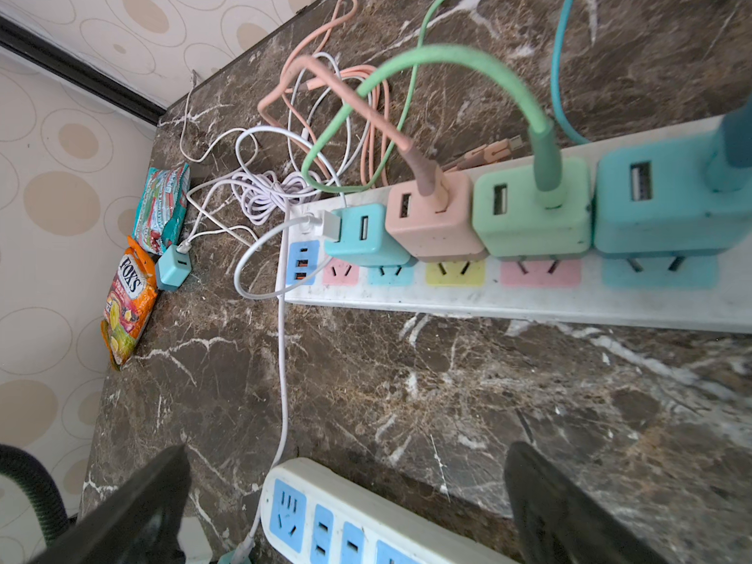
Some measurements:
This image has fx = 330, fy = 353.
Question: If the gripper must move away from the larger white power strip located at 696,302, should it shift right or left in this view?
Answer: left

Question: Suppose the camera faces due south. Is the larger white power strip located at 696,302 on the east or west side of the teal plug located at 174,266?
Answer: west

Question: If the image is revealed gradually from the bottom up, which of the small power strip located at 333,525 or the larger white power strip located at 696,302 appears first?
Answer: the small power strip

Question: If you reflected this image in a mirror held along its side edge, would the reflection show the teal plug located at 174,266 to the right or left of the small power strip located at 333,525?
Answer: right

